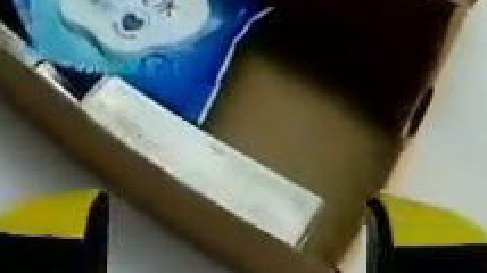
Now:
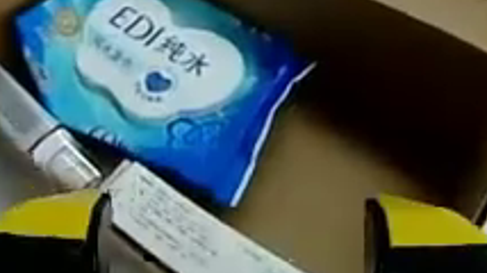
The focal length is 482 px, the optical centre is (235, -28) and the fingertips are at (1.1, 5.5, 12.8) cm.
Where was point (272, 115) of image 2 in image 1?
[233, 48]
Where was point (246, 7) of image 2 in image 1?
out of view
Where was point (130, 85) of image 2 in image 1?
[108, 25]
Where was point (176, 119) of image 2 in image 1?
[148, 53]
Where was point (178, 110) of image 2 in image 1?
[150, 45]
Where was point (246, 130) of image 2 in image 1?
[211, 62]
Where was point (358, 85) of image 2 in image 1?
[309, 24]
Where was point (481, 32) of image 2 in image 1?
out of view
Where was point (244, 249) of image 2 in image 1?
[209, 142]
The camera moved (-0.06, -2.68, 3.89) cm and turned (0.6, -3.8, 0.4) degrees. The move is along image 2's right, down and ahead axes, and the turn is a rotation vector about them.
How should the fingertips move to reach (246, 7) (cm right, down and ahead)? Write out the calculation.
Match in image 1: out of view, so can't triangulate
Depth ≈ 28.8 cm
Right of the camera = (x − centre x) × depth / focal length = (246 − 235) × 28.8 / 482 = 0.7 cm
Down from the camera = (y − centre y) × depth / focal length = (7 − (-28)) × 28.8 / 482 = 2.1 cm
From the fingertips = (right, down, depth) − fingertips = (0.7, 2.1, 28.8) − (1.1, 5.5, 12.8) = (-0.4, -3.4, 16.0) cm
Is that point where the fingertips would close? no
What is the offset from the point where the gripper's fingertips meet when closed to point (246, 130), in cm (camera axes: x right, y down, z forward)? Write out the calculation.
Match in image 1: (211, 62)
Lens distortion: too large to triangulate
Depth ≈ 24.0 cm
Right of the camera ≈ 0.6 cm
Down from the camera ≈ 8.2 cm
From the fingertips = (right, down, depth) − fingertips = (0.6, 8.2, 24.0) − (1.1, 5.5, 12.8) = (-0.5, 2.7, 11.2) cm
Is that point where the fingertips would close? no
